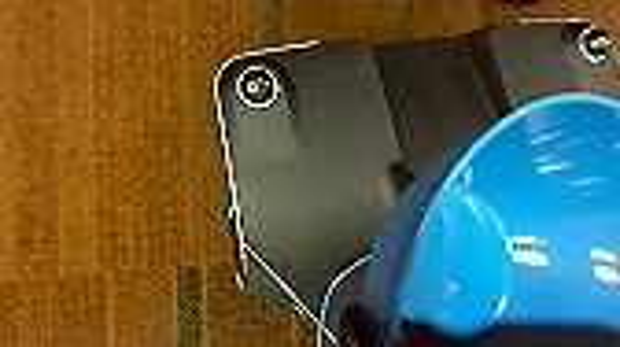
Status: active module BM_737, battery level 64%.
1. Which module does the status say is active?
The active module is BM_737.
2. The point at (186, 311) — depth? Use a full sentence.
In this image, the depth of the point at (186, 311) is roughly 681 mm.
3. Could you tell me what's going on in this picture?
A dark grey, panel-like object with pale edges and round fittings at its corners rests on a brown, striped surface. A shiny blue rounded object fills the lower right, partly covering the panel. Thin light-coloured lines, perhaps cords, run near the bottom.
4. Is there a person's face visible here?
No, there is no face visible in the photo.
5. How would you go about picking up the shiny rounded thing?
Gently, by its rim.
